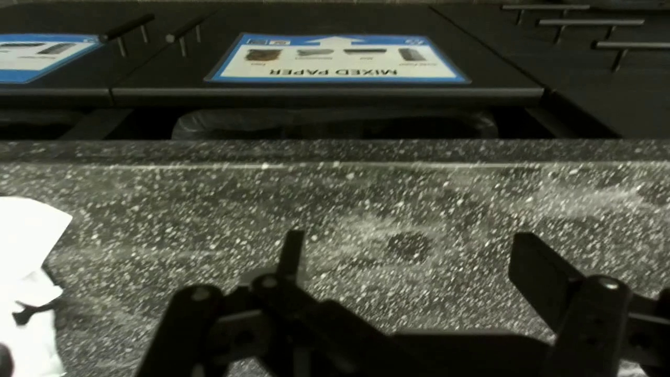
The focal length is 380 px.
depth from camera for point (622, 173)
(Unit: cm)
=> 25.3 centimetres
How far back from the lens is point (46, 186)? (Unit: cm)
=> 25.0 centimetres
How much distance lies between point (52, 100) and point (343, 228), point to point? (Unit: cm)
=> 34.8 centimetres
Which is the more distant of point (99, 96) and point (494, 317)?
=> Point (99, 96)
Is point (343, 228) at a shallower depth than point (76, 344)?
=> Yes
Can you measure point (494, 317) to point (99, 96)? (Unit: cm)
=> 44.3 centimetres
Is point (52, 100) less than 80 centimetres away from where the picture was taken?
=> Yes
